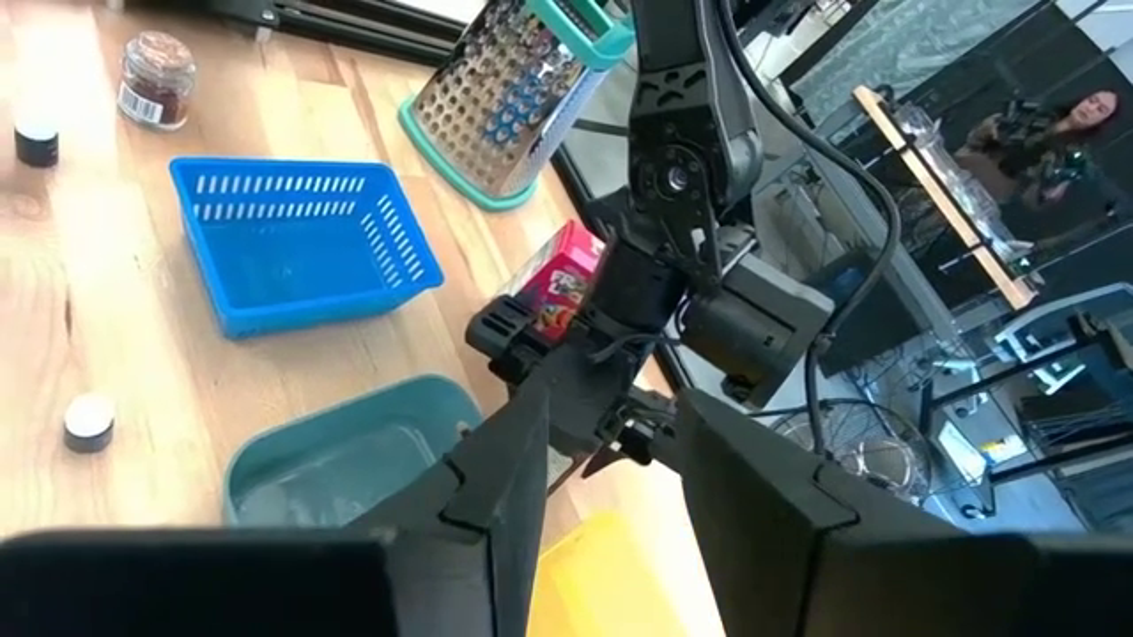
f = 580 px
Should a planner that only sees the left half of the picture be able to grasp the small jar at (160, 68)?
Yes.

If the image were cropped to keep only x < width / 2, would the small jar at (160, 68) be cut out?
No.

